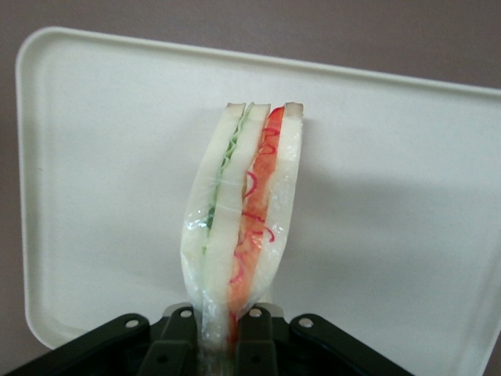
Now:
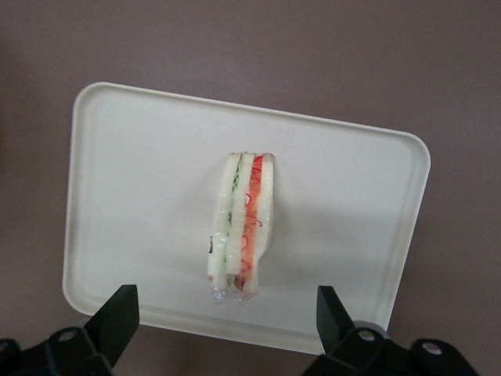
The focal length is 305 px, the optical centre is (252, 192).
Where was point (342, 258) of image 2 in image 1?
[412, 287]
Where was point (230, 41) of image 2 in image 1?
out of view
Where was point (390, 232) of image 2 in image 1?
[490, 250]
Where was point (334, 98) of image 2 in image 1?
[413, 41]
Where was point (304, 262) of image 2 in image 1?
[356, 290]
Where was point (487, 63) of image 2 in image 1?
out of view
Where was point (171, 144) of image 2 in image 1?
[160, 121]
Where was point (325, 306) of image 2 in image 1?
on the gripper
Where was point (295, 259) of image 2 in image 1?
[342, 286]
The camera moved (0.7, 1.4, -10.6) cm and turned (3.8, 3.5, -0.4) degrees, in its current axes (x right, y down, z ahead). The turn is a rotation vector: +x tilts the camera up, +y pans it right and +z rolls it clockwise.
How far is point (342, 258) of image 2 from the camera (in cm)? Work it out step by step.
In image 1: (412, 287)
Lens distortion: small
Without the rotation = (412, 287) rotated by (-3.8, -3.5, 0.4) degrees = (392, 308)
Parallax in x = 392 - 342 = 50 px
Pixels from centre = 392 - 252 = 140 px
Depth = (focal length * move right - pixels from centre * move ahead) / parallax = (305 * 0.7 - 140 * (-10.6)) / 50 = (213.5 - (-1484)) / 50 = 1697.5 / 50 = 34.0 cm
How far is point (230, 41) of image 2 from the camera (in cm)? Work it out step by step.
In image 1: out of view, so can't triangulate
Depth by eye: about 30.7 cm
